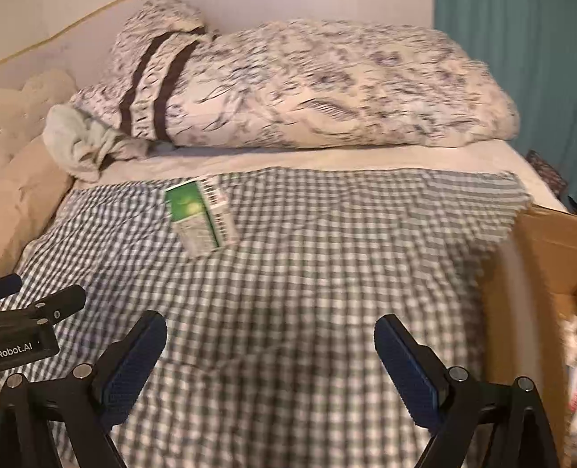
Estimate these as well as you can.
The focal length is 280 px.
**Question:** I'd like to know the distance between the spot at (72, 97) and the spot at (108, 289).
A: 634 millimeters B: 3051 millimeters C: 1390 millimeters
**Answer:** A

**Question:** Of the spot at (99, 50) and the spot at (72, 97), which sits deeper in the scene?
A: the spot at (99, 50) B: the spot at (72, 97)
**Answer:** A

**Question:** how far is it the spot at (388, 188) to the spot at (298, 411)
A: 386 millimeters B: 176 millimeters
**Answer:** A

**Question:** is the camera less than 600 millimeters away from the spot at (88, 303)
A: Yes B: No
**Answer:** A

